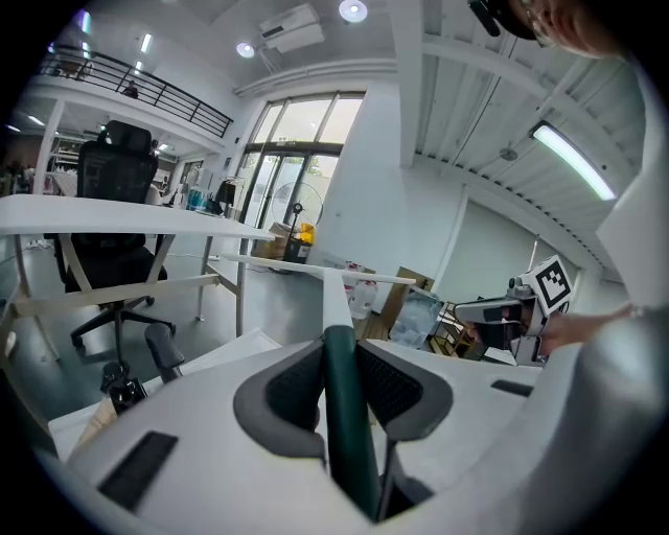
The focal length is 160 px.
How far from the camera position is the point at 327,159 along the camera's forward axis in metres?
3.139

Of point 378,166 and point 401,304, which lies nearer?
point 401,304

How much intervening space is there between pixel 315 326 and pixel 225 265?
149.2 cm

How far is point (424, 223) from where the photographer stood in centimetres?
231.3

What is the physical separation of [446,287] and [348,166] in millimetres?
2756

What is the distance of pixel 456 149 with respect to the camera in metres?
1.629

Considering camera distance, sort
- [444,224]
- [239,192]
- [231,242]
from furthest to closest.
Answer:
1. [239,192]
2. [231,242]
3. [444,224]

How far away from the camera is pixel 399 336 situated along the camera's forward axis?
2.036m

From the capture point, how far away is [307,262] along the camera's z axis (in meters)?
2.931

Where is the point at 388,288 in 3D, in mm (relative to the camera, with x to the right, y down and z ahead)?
(867, 428, 2573)

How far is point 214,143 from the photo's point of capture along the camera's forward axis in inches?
139.14

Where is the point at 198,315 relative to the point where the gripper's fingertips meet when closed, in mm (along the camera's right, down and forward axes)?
(-1000, 315, 774)

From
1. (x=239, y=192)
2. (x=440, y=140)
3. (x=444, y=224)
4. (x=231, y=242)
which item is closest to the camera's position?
(x=440, y=140)

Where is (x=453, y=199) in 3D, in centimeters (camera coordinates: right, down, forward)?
(189.0, -105.4, 212.6)

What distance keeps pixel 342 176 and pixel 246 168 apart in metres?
3.243

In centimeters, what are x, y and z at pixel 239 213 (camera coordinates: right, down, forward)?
(-272.4, -140.6, 392.1)

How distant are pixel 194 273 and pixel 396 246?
2788 millimetres

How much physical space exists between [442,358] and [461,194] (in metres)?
3.056

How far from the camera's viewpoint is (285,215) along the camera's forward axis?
3.461 m

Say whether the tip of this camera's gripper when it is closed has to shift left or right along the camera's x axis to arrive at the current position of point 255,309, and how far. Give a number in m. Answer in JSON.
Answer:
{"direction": "left", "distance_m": 0.738}

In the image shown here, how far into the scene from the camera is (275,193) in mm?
3479

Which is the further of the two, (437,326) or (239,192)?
(239,192)

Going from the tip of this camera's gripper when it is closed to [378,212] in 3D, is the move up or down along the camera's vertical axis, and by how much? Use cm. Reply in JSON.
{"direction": "up", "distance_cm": 91.5}

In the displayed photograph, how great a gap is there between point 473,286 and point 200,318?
350.9 cm

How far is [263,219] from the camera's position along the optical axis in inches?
145.64

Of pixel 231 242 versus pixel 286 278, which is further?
pixel 231 242

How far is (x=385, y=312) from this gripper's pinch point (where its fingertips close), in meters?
2.692
